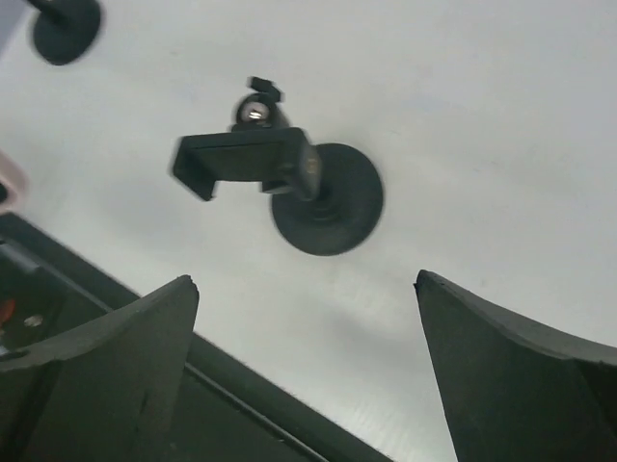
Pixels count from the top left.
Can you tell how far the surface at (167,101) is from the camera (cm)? 44.5 cm, roughly.
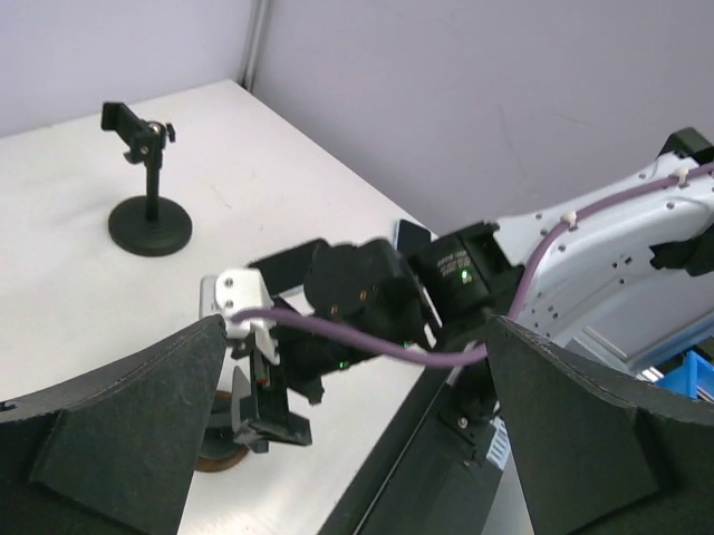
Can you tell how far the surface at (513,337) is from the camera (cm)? 12.4 cm, roughly.
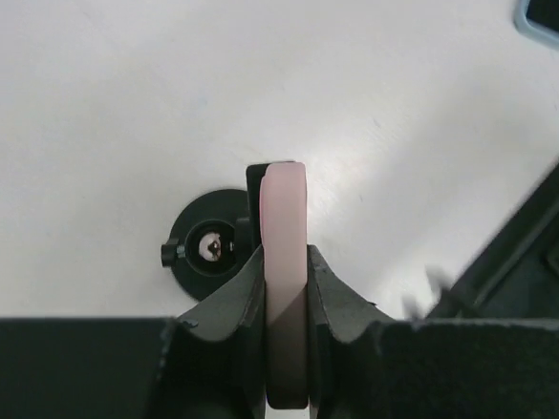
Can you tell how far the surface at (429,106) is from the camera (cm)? 36.7 cm, roughly.
